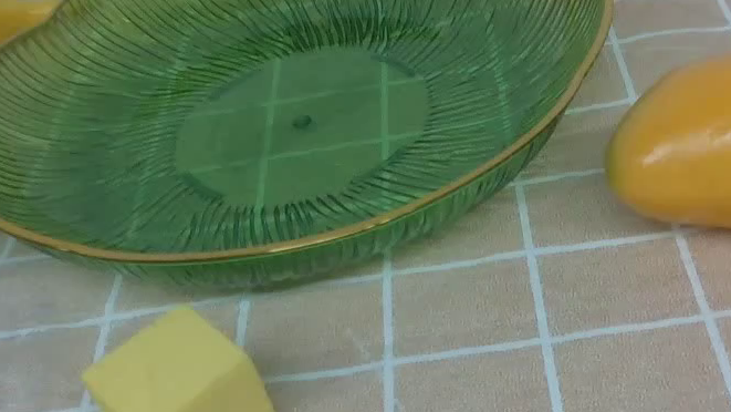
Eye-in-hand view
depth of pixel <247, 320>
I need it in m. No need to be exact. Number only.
0.33
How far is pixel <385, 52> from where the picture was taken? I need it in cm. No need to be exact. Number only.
44
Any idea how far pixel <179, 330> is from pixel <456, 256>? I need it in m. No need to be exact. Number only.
0.10
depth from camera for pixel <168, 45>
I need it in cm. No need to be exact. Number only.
47
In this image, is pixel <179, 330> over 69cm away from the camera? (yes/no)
no
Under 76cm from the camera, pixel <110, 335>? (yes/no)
yes
